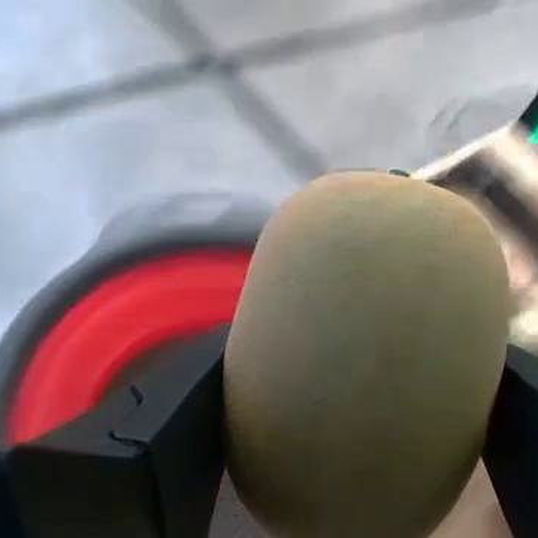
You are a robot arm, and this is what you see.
my fingertips and the kiwi @ (368, 353), less than 53 mm apart? True or false? True.
